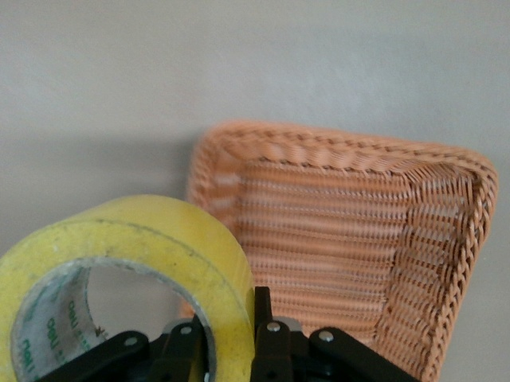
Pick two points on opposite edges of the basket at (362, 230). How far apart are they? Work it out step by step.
Physical size ≈ 24.9 cm
Edge pixels: (189, 179), (470, 274)
Size in pixels = √((470 - 189)² + (274 - 179)²) = 297 px
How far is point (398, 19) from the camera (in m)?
0.274
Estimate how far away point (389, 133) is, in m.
0.296
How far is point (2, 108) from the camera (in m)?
0.288
